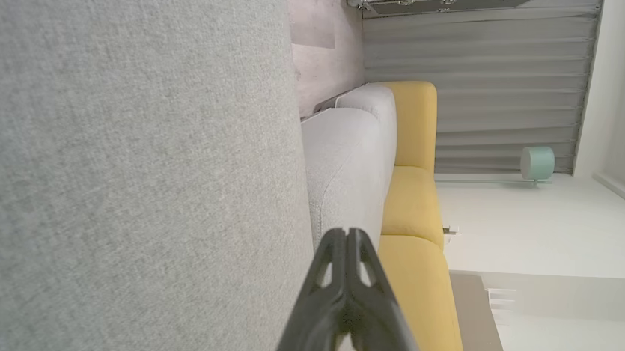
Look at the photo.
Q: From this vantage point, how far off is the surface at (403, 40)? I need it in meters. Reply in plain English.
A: Depth: 3.42m.
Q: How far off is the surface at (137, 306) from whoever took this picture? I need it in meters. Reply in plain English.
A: Around 0.14m.
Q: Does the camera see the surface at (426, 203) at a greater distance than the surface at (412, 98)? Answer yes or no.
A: No.
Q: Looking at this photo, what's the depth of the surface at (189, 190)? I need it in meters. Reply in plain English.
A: About 0.18m from the camera.
